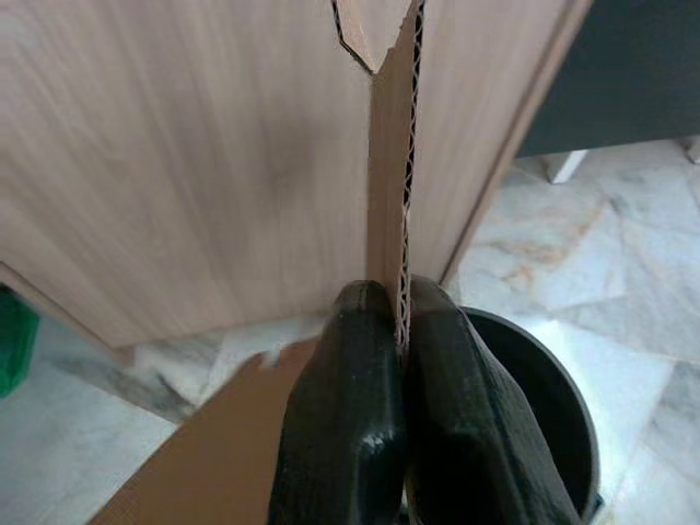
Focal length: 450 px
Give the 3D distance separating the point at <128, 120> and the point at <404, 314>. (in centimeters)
Best guess: 34.4 cm.
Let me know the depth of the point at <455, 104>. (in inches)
Its depth is about 16.2 in.
